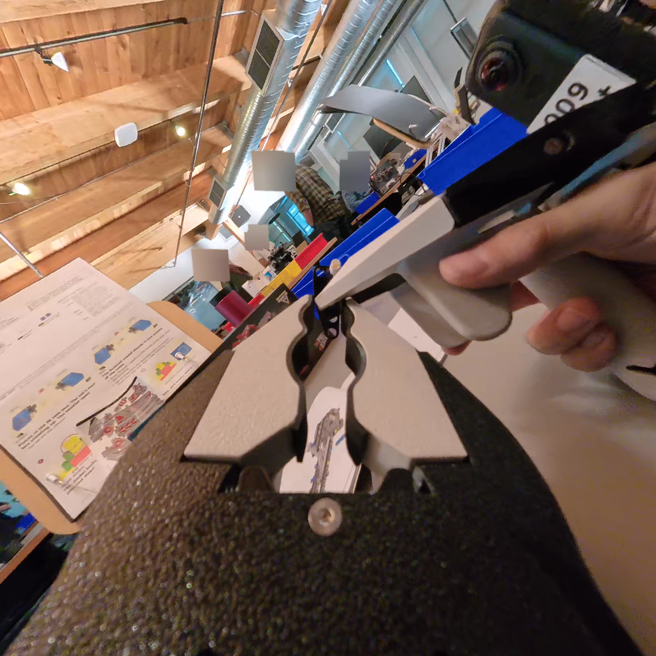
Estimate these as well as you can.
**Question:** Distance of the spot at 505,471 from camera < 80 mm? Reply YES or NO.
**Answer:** YES

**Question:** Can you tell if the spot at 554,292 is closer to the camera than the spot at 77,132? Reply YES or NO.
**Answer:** YES

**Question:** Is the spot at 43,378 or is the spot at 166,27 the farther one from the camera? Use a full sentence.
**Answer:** Between the spot at 43,378 and the spot at 166,27, the more distant from the lens is the spot at 166,27.

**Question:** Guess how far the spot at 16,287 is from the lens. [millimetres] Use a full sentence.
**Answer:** From where the picture was taken, the spot at 16,287 is about 3921 mm away.

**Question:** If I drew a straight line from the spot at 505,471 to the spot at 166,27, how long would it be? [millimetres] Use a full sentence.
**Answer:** The actual distance between the spot at 505,471 and the spot at 166,27 is close to 4565 mm.

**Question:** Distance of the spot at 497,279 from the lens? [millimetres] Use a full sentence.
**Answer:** Along the camera's viewing axis, the spot at 497,279 is 104 mm out.

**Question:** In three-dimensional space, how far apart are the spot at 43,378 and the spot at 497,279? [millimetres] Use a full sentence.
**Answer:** The estimated distance from the spot at 497,279 to the spot at 43,378 is 645 mm.

